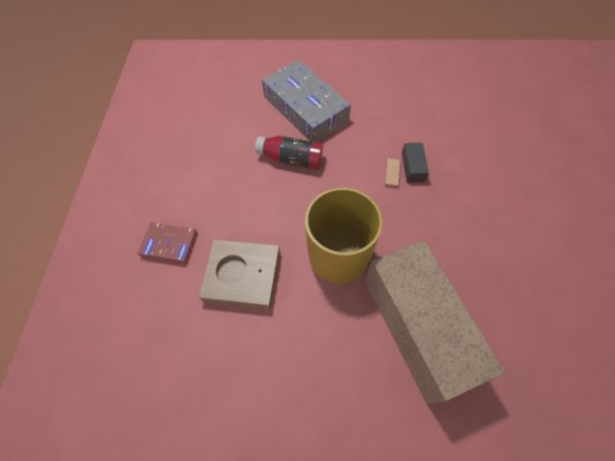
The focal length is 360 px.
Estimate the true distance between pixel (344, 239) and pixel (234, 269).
171 mm.
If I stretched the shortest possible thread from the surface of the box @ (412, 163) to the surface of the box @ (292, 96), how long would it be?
115 mm.
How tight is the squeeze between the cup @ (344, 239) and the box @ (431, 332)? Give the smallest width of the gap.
7 mm.
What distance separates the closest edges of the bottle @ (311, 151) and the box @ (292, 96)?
19 mm.
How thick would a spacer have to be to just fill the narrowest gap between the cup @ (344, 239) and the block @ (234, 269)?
43 mm.
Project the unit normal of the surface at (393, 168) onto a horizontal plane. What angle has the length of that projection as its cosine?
90°.
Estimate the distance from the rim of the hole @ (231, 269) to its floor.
12 mm.
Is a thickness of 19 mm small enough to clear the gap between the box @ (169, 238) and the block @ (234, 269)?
Yep.
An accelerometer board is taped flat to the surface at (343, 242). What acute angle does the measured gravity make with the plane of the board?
90°.
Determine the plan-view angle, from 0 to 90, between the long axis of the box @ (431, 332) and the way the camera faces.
20°.
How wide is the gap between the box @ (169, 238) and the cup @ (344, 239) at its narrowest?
177 mm.
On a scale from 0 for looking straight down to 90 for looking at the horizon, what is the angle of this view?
27°.
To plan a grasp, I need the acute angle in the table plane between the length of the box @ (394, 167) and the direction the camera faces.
12°.
